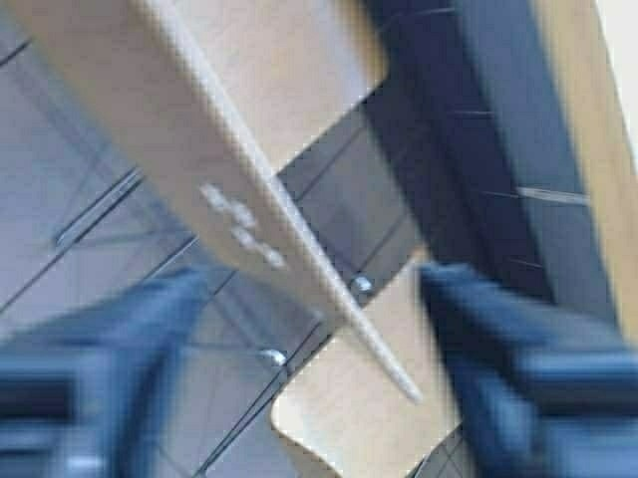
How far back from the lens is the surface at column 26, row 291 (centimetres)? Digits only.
105

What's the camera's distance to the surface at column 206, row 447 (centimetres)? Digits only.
134

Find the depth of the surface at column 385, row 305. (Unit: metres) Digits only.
1.02

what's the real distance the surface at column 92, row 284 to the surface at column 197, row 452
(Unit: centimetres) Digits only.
43

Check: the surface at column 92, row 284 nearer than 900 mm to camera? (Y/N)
N

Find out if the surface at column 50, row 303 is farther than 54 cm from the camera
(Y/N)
Y

